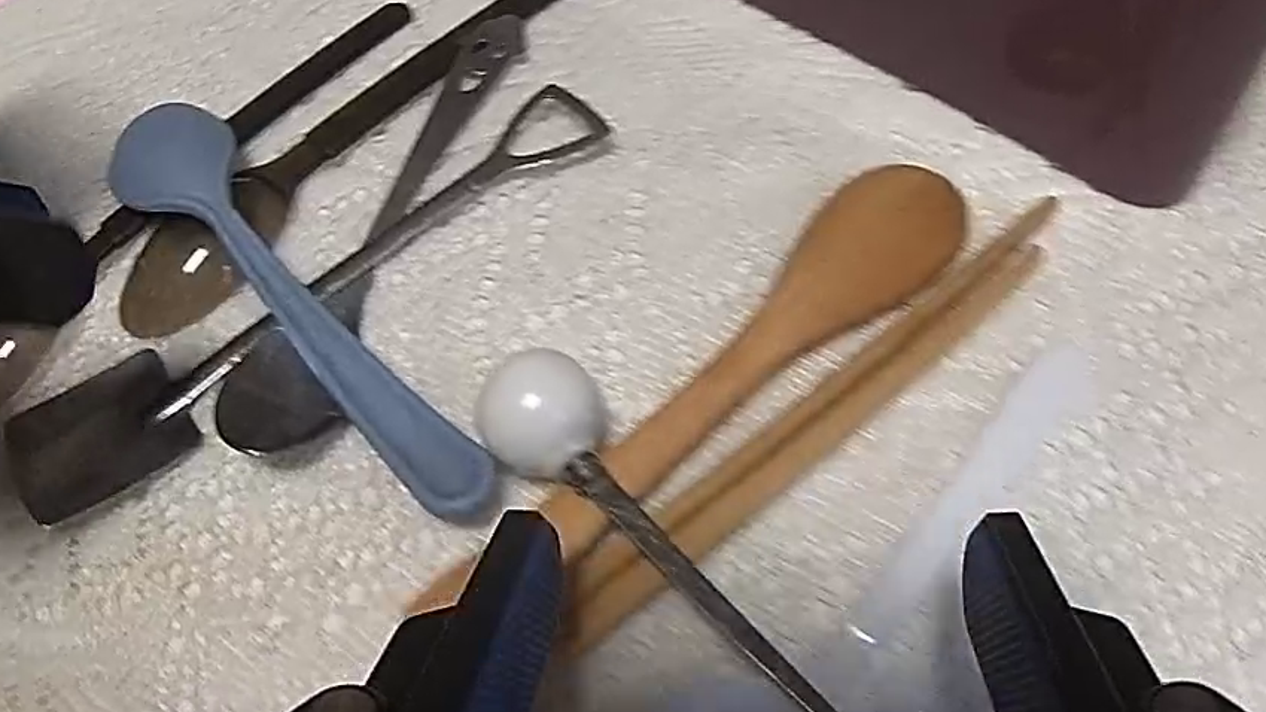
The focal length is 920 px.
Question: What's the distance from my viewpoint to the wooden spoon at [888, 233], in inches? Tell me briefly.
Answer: 7.4 in or so.

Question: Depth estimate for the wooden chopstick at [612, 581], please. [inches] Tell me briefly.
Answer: 5.6 in.

